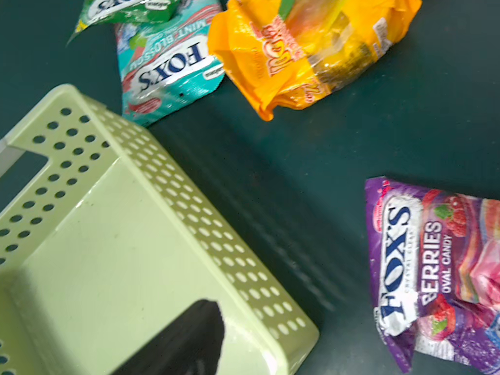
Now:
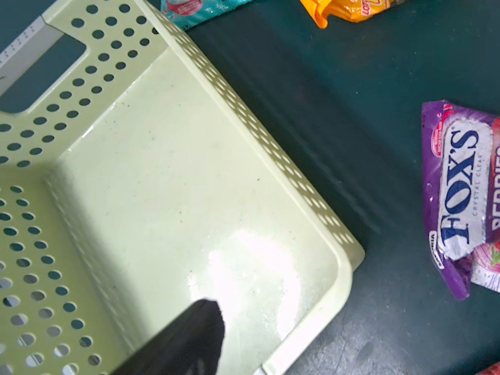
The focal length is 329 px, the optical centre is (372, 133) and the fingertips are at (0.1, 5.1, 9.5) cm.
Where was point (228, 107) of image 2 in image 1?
[175, 207]
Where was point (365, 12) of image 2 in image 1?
[309, 100]
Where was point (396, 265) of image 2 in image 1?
[349, 341]
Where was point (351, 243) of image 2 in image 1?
[301, 328]
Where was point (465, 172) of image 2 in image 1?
[399, 249]
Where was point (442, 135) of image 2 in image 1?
[381, 211]
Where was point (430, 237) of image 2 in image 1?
[375, 313]
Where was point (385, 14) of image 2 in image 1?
[328, 99]
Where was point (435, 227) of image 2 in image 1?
[377, 304]
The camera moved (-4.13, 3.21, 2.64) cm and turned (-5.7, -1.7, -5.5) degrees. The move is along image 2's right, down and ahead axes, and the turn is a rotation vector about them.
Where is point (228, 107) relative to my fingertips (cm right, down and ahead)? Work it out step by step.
Same point in image 1: (175, 207)
Lens distortion: small, but non-square pixels can throw off triangulation
Depth: about 20.3 cm
Right of the camera = (x - centre x) * depth / focal length = (228 - 372) * 20.3 / 329 = -8.9 cm
Down from the camera = (y - centre y) * depth / focal length = (107 - 133) * 20.3 / 329 = -1.6 cm
Offset = (right, down, depth) - fingertips = (-8.9, -1.6, 20.3) - (0.1, 5.1, 9.5) = (-9.0, -6.7, 10.8) cm
Would closing now pinch that exact spot? no
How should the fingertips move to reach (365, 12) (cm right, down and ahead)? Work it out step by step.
Same point in image 1: (309, 100)
Lens distortion: small, but non-square pixels can throw off triangulation
Depth: about 27.9 cm
Right of the camera: about -0.6 cm
Down from the camera: about -9.6 cm
Offset = (right, down, depth) - fingertips = (-0.6, -9.6, 27.9) - (0.1, 5.1, 9.5) = (-0.7, -14.7, 18.4) cm
Would closing now pinch that exact spot? no
